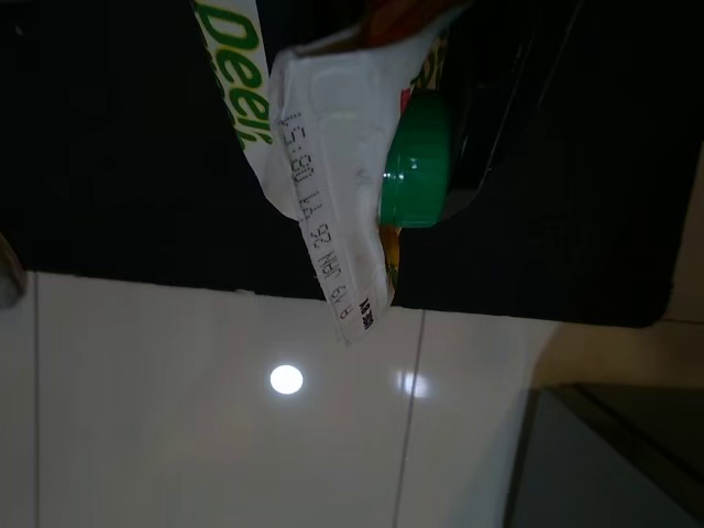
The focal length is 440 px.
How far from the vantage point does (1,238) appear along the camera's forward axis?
0.595 m

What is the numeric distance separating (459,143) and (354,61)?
0.96 inches

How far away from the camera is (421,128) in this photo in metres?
0.076

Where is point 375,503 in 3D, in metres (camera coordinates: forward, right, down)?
(0.741, 0.040, 0.398)

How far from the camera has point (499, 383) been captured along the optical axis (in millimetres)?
727

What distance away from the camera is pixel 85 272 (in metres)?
0.626

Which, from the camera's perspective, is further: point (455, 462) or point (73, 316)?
point (455, 462)

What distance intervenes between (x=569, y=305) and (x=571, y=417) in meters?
0.194

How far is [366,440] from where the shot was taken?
0.721 metres

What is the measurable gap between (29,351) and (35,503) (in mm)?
254

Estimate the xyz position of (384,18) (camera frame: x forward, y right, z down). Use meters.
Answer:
(0.081, 0.006, -0.047)

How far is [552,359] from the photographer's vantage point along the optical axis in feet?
2.390

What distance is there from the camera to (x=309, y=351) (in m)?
0.685

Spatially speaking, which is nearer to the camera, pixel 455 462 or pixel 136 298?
pixel 136 298

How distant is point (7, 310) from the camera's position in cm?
62.5

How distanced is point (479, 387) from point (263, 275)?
0.399 meters
